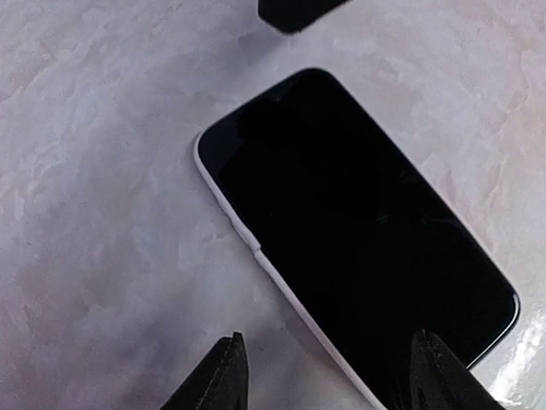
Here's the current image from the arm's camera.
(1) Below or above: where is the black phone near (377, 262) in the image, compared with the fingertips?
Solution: Above.
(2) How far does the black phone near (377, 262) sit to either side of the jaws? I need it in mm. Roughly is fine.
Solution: 20 millimeters right.
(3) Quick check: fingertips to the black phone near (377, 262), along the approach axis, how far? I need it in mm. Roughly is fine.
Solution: About 50 millimeters.
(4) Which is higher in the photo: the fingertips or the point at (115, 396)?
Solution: The fingertips.
